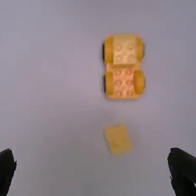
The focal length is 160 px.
Is the closest approach of the TCP's axis to the loose yellow block at [118, 139] within 5 cm?

No.

How far is the loose yellow block at [118, 139] in front of your fingers, counting only the direction they point? Use cm. Answer in a sentence.

To be level with the loose yellow block at [118, 139], the gripper must still advance 12.1 cm.

